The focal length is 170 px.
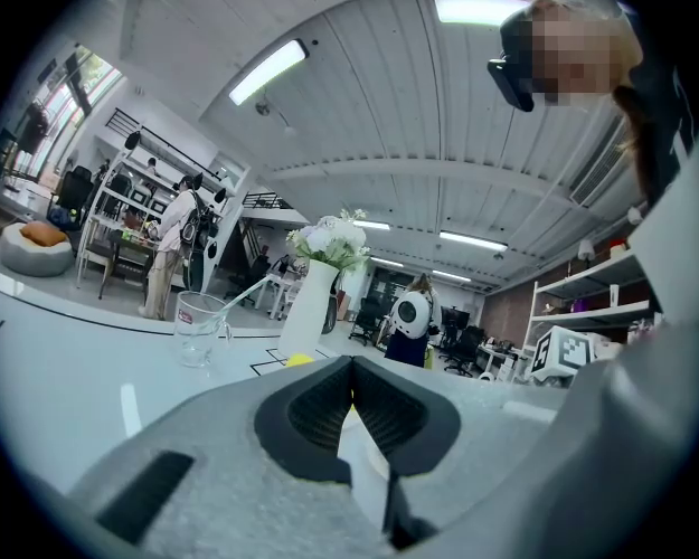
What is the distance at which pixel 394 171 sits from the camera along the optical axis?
2.08 metres

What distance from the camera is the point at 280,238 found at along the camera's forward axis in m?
5.41

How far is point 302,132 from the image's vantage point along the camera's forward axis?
1.99m

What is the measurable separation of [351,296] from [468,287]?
3740 millimetres

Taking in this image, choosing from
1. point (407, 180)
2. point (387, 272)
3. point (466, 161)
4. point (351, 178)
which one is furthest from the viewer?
point (387, 272)

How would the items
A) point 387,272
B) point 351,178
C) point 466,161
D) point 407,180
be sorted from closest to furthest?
point 466,161, point 407,180, point 351,178, point 387,272

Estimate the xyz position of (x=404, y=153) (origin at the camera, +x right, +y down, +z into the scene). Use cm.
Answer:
(73.7, -169.9, 188.9)

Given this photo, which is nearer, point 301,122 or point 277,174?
point 301,122

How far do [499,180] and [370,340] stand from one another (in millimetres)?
3988

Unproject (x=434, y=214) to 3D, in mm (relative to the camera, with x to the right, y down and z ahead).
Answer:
(1638, -1259, 2915)

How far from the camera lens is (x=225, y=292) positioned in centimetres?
336.3

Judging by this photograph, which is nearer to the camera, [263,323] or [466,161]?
[466,161]

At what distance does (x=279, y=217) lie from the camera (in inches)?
200.50

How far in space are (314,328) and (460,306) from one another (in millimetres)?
5628

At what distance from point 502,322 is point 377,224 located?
4.50 metres

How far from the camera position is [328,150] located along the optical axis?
7.422 ft

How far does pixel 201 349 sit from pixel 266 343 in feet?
0.70

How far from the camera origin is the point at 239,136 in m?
2.25

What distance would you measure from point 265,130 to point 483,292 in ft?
22.55

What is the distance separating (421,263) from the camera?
4.98m

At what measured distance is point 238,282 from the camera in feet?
10.86

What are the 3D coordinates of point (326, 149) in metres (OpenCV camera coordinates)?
(-0.378, -2.057, 2.246)

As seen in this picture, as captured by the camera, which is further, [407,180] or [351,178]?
[351,178]
